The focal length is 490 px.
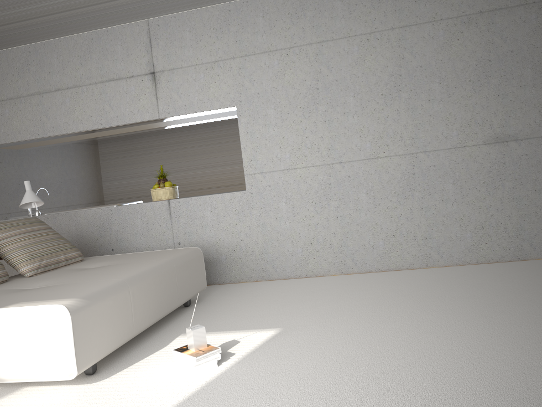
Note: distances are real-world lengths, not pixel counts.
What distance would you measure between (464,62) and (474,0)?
630mm

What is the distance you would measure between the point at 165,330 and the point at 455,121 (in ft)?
11.2

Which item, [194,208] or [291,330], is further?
[194,208]

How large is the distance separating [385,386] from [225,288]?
302 centimetres

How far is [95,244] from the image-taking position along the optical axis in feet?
19.5

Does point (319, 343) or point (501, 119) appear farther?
point (501, 119)

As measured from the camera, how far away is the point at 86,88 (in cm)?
583

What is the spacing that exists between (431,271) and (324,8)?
2.96m

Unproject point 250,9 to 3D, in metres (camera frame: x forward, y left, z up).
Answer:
(5.31, 0.23, 2.16)

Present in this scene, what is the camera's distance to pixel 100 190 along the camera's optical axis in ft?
33.9

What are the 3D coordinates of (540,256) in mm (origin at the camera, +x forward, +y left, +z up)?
(4831, -2644, -512)

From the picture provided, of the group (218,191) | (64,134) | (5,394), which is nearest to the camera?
(5,394)

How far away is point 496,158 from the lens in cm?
485

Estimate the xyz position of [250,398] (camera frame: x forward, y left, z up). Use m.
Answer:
(2.57, 0.10, -0.99)

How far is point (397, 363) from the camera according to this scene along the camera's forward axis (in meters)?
2.77

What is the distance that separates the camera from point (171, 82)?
220 inches

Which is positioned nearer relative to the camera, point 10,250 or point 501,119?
point 10,250

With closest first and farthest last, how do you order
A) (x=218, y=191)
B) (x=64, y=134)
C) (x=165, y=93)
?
(x=165, y=93) → (x=64, y=134) → (x=218, y=191)

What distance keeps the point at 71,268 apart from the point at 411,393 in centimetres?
332

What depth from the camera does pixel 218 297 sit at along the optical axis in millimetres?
4956

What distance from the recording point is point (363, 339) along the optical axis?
3.21 meters

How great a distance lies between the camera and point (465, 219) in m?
4.96

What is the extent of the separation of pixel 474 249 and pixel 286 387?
121 inches
